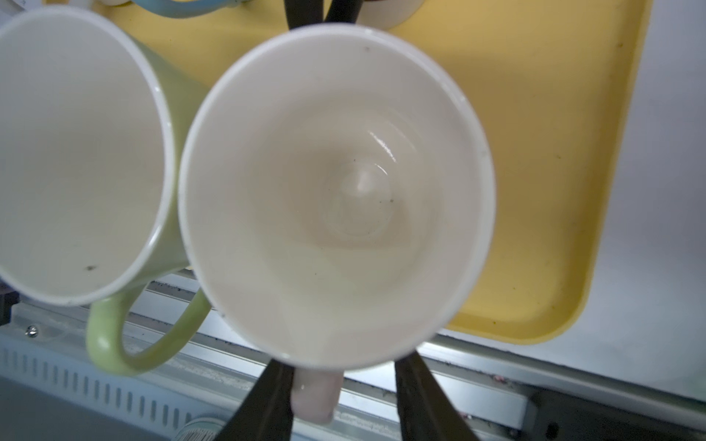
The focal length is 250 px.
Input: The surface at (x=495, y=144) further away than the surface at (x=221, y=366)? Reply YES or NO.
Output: NO
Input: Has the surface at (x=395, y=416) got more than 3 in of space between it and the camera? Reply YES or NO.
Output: YES
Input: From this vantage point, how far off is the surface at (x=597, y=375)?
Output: 5.9 in
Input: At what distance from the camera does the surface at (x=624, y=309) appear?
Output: 5.7 in
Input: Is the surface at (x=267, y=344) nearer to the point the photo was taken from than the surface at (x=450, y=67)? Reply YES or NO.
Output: YES
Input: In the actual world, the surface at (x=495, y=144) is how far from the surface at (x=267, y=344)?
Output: 6.1 in
